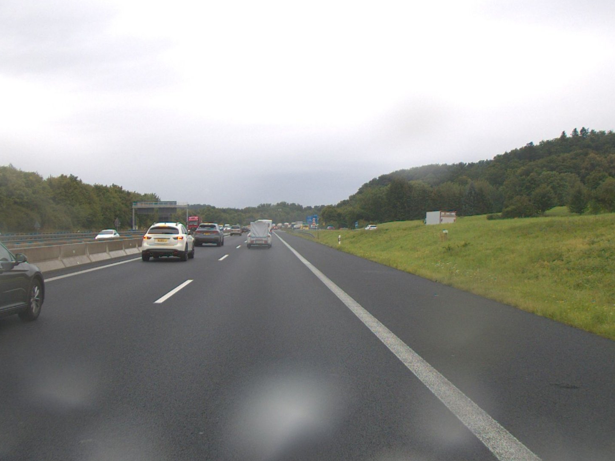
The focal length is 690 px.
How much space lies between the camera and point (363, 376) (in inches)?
280

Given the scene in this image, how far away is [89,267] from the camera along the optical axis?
24370 millimetres

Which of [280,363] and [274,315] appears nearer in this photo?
[280,363]

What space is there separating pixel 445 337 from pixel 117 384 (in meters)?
4.86

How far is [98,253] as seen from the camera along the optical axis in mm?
28559

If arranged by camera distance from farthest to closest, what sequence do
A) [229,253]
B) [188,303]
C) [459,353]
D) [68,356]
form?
[229,253]
[188,303]
[459,353]
[68,356]

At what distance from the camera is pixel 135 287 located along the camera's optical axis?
1681cm

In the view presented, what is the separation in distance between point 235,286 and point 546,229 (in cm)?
2157

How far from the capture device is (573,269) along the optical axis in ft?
66.5

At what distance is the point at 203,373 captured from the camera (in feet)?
23.3

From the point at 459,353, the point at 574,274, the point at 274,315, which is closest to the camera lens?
the point at 459,353

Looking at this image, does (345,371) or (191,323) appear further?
(191,323)

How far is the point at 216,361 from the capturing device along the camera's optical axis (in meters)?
7.83

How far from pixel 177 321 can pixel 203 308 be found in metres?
1.87

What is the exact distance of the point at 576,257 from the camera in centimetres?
2145

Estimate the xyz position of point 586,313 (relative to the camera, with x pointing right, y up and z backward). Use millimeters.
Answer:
(4827, -1371, -12123)

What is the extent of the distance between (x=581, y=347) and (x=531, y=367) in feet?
5.66

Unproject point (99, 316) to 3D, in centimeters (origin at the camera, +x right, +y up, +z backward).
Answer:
(-353, -138, -1152)

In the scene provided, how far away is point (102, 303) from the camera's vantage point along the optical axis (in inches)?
517

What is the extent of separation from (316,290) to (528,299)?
15.7 feet

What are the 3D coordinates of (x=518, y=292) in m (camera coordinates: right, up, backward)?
(4.78, -1.33, -15.78)

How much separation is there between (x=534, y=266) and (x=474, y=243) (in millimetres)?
11535

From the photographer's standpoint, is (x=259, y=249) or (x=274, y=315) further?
(x=259, y=249)
